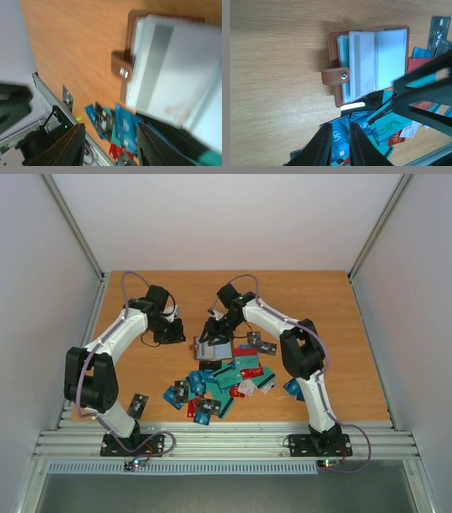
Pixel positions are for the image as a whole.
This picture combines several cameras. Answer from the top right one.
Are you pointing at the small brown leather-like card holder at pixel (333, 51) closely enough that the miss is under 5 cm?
Yes.

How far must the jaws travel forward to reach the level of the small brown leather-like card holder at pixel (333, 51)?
Around 0.098 m to go.

